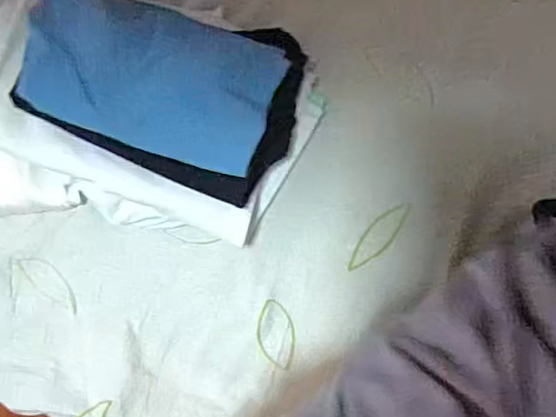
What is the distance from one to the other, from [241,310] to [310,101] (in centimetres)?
21.7

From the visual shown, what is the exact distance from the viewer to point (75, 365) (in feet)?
1.743

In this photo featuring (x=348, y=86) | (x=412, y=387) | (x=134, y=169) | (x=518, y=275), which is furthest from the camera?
(x=348, y=86)

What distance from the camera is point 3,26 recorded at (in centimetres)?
49.9

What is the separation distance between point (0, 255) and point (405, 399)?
0.448 m

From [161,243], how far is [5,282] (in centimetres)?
17.8

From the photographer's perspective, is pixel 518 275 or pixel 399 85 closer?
pixel 518 275

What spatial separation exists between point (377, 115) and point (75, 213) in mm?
317

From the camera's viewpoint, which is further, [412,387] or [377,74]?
[377,74]

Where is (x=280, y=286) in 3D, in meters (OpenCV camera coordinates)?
(0.002, 0.080, 0.535)

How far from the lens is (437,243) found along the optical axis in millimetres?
533

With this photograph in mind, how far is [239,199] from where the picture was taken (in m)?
0.464

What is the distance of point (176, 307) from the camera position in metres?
0.540

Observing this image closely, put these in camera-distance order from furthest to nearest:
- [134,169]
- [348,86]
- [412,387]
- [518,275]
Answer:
1. [348,86]
2. [134,169]
3. [518,275]
4. [412,387]

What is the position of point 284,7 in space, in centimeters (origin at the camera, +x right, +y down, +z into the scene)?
(0.4, -19.0, 52.5)

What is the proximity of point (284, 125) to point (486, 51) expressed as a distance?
0.204 meters

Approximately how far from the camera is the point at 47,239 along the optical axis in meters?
0.533

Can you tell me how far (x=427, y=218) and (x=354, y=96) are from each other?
0.138 metres

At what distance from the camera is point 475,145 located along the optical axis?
0.532 metres

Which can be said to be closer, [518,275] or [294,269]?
[518,275]

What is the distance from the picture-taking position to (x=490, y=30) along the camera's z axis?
1.714 feet

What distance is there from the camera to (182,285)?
21.23 inches

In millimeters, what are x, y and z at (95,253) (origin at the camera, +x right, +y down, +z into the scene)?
(-192, 48, 536)
